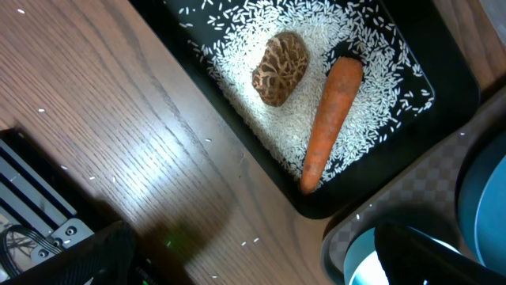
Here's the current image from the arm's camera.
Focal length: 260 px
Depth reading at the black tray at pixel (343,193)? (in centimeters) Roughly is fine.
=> 25 centimetres.
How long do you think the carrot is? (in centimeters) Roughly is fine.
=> 13 centimetres.
